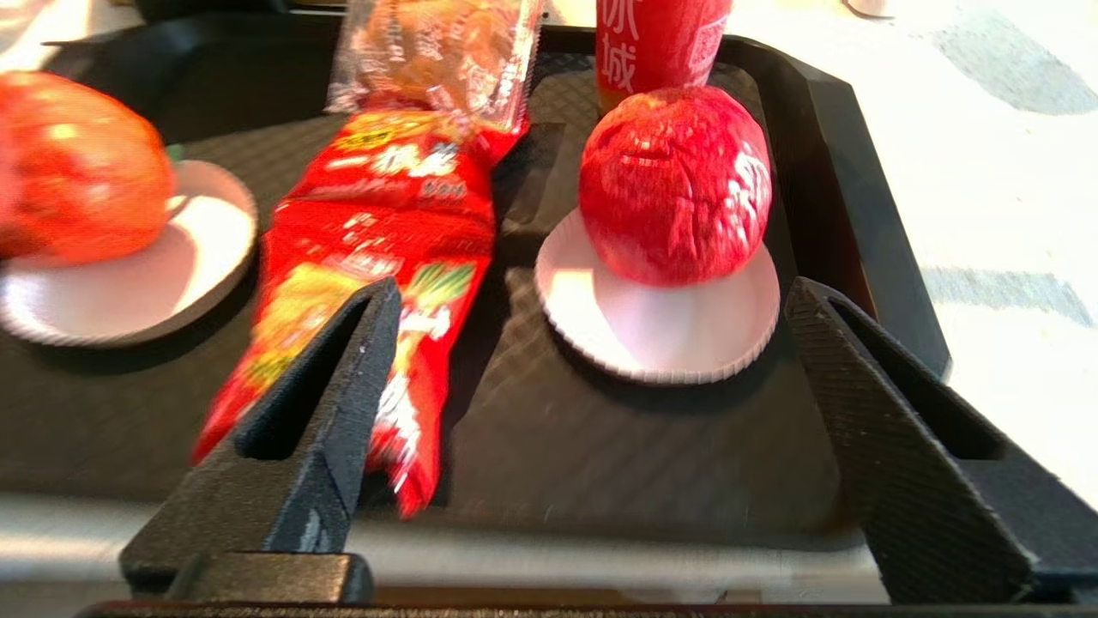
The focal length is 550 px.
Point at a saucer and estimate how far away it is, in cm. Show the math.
Pixel: (656, 330)
Edge pixels: (533, 279), (775, 328)
Span in the image = sqrt((775 - 533)^2 + (328 - 279)^2) = 247 px
Real span ≈ 10.6 cm
Depth = focal length * real span / span in the image = 550 * 10.6 / 247 = 23.6 cm
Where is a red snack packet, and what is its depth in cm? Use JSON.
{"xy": [378, 250], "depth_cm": 22.4}
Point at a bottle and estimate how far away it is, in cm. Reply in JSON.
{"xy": [660, 44], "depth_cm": 25.5}
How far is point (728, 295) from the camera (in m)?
0.25
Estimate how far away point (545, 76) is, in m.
0.35
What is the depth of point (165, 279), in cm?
24.4
